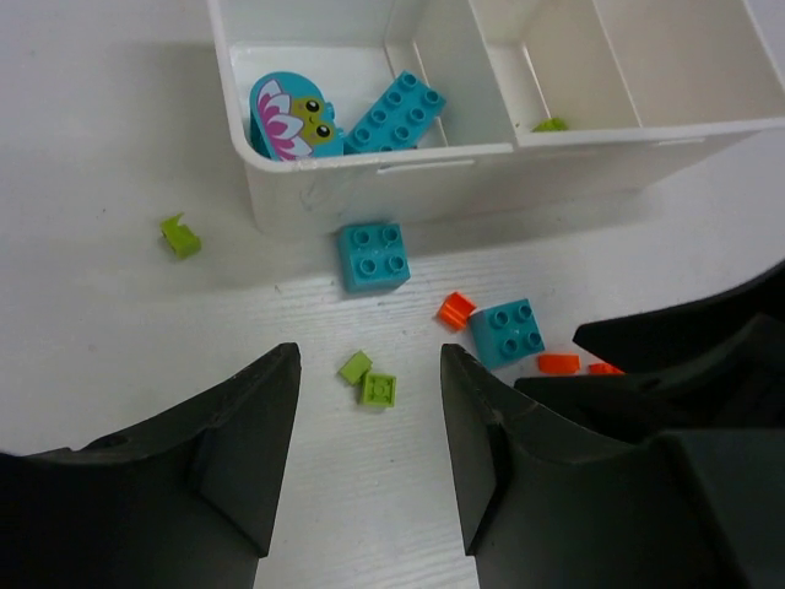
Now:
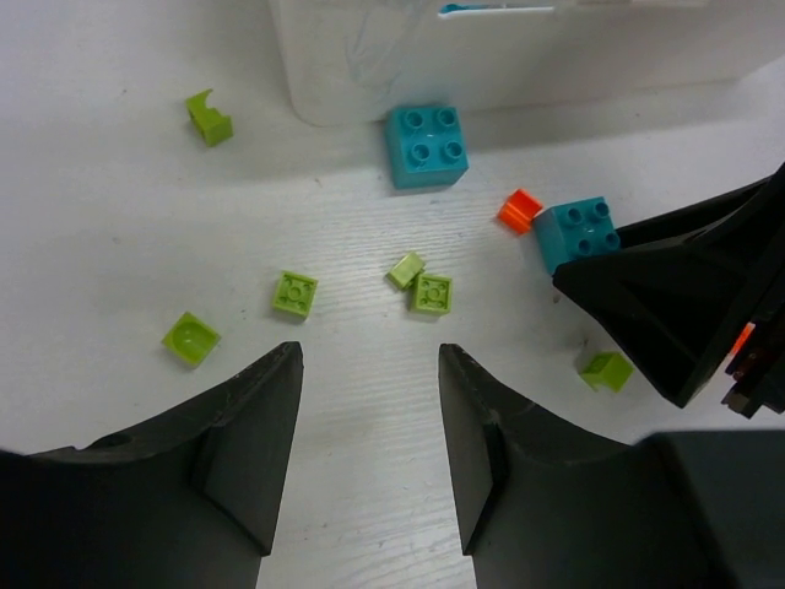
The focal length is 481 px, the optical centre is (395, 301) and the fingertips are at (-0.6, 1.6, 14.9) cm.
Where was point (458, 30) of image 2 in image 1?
[394, 178]
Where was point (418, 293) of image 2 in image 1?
[366, 390]
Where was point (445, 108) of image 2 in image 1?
[389, 226]
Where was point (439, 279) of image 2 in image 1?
[384, 376]
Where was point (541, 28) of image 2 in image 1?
[466, 172]
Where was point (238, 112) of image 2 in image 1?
[206, 229]
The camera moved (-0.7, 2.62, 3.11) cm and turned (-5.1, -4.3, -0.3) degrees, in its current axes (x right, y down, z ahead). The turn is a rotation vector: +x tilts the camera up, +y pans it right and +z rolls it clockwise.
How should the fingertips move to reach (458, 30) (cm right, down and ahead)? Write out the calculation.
In image 1: (394, 178)
Lens distortion: small
With the camera's turn undone = (394, 178) rotated by (5.1, 4.3, 0.3) degrees = (431, 131)
Disparity in y = 131 - 30 = 101 px
Pixels from centre = 131 - 301 = -170 px
Depth = (focal length * move down - pixels from centre * move ahead) / disparity = (481 * 2.62 - (-170) * 3.11) / 101 = (1260.22 - (-528.7)) / 101 = 1788.92 / 101 = 17.7 cm
Right of the camera = (x - centre x) * depth / focal length = (458 - 395) * 17.7 / 481 = 2.3 cm
Down from the camera = (y - centre y) * depth / focal length = (30 - 301) * 17.7 / 481 = -10.0 cm
Offset = (right, down, depth) - fingertips = (2.3, -10.0, 17.7) - (-0.6, 1.6, 14.9) = (2.9, -11.6, 2.8) cm
Would closing now pinch that exact spot? no
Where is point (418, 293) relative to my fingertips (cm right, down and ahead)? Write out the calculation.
In image 1: (366, 390)
Lens distortion: small
With the camera's turn undone = (366, 390) rotated by (5.1, 4.3, 0.3) degrees = (402, 346)
Disparity in y = 346 - 293 = 53 px
Pixels from centre = 346 - 301 = 45 px
Depth = (focal length * move down - pixels from centre * move ahead) / disparity = (481 * 2.62 - 45 * 3.11) / 53 = (1260.22 - 139.95) / 53 = 1120.27 / 53 = 21.1 cm
Right of the camera = (x - centre x) * depth / focal length = (418 - 395) * 21.1 / 481 = 1.0 cm
Down from the camera = (y - centre y) * depth / focal length = (293 - 301) * 21.1 / 481 = -0.4 cm
Offset = (right, down, depth) - fingertips = (1.0, -0.4, 21.1) - (-0.6, 1.6, 14.9) = (1.6, -2.0, 6.2) cm
Would closing now pinch that exact spot? no
